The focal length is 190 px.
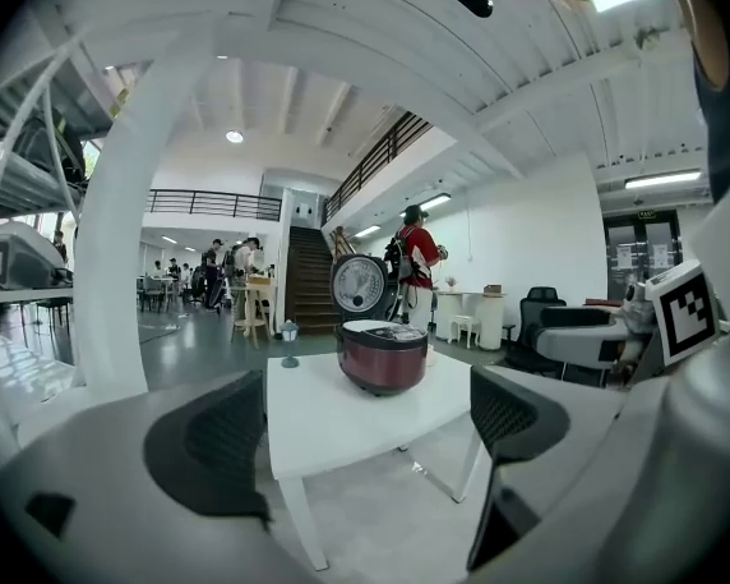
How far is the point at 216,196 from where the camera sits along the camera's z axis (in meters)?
4.413

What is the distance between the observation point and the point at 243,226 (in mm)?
4773

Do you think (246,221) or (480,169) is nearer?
(480,169)

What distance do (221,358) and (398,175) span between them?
10.613 feet

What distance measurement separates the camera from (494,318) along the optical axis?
2.223 metres

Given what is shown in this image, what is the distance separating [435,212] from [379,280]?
3240 mm

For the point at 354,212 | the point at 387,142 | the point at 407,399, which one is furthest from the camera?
the point at 354,212

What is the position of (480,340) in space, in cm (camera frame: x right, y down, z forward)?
(157.1, 68.5, 237.1)

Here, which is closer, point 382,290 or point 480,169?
point 382,290

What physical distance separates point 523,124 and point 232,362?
4.023 m

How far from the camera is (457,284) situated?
3058 mm

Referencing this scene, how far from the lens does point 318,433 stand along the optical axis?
1.263ft

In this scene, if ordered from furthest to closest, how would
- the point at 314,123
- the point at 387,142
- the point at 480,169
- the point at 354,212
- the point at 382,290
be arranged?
the point at 314,123
the point at 354,212
the point at 387,142
the point at 480,169
the point at 382,290

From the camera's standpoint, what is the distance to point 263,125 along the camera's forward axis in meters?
4.188

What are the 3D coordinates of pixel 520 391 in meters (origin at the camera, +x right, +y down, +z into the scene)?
(0.052, 0.035, 0.050)

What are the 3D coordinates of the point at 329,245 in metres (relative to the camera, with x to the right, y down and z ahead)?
(-1.007, -1.304, 5.346)

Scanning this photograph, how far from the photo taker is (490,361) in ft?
6.252

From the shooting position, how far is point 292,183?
553.2 centimetres

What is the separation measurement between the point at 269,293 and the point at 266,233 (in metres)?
3.386

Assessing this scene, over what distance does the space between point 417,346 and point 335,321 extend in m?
2.858

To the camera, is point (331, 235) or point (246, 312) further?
point (331, 235)

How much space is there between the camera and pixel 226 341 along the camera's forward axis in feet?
7.337

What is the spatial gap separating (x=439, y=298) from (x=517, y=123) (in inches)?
99.00
